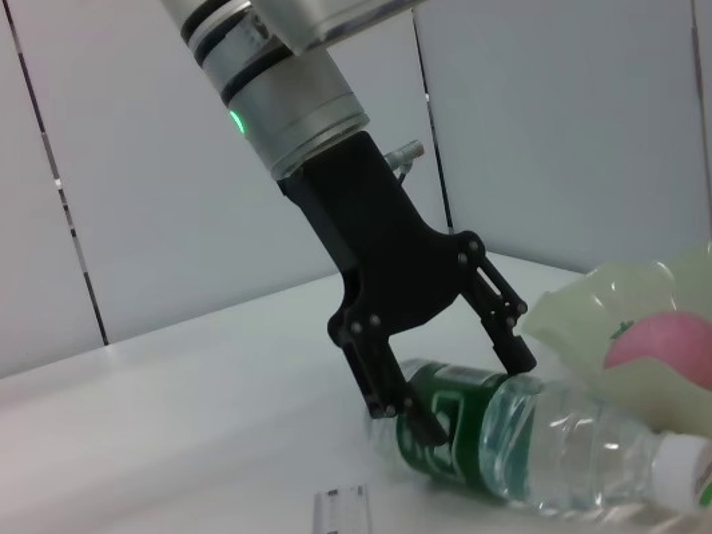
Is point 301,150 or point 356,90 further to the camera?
point 356,90

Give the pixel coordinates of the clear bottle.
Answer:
(572,441)

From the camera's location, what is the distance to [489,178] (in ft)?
2.774

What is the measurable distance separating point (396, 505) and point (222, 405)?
21.8 cm

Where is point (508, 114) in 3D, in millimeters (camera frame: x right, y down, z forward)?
(148, -149, 780)

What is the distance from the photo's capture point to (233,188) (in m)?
0.846

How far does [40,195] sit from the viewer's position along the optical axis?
0.772m

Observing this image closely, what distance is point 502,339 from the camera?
42.1cm

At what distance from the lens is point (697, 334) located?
43.0 cm

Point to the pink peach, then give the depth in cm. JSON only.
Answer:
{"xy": [672, 350], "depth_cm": 42.3}

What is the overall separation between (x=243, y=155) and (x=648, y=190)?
410mm

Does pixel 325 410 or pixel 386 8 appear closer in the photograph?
pixel 386 8

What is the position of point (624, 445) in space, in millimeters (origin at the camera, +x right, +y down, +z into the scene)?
(123, 82, 372)

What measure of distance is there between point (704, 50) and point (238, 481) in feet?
1.366

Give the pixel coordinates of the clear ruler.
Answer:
(339, 530)

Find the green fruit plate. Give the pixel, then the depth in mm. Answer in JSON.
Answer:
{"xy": [612, 301], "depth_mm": 549}

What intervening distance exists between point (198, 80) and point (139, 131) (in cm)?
7.7

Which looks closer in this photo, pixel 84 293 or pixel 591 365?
pixel 591 365

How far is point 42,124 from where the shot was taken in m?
0.766

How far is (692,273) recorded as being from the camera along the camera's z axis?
0.549 m

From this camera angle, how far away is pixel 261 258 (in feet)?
2.862
